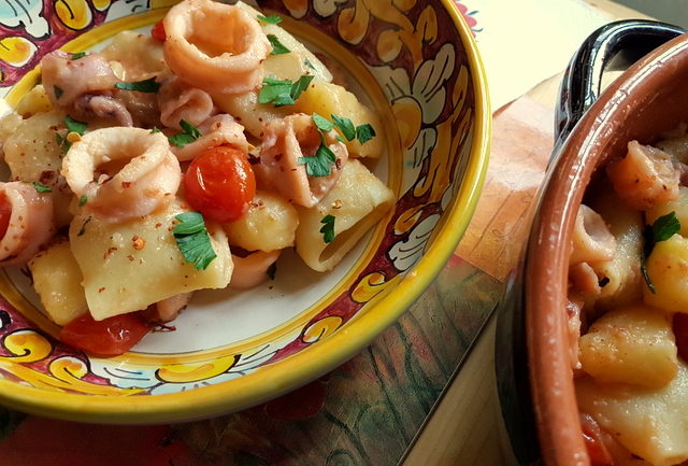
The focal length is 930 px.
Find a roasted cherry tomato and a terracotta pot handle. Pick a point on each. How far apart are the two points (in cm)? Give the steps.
Roasted cherry tomato: pixel (105, 334), depth ≈ 27.4 cm
Terracotta pot handle: pixel (603, 59), depth ≈ 26.9 cm
Offset across the image ≈ 16.5 cm
Depth offset = 27.4 - 26.9 = 0.5 cm
Total distance = √(offset across the image² + depth offset²) = √(16.5² + 0.5²) = 16.5 cm
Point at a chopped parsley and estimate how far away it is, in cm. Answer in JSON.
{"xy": [656, 237], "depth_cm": 25.9}
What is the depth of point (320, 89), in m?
0.307
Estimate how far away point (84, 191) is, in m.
0.276
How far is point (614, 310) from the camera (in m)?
0.256
